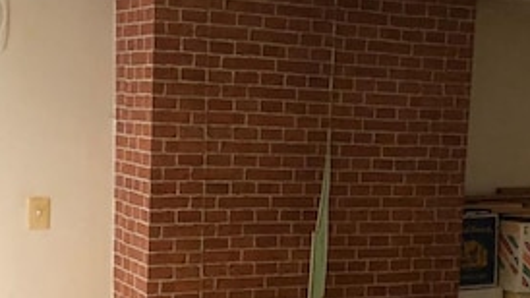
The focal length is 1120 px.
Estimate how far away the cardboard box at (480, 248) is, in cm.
507.8
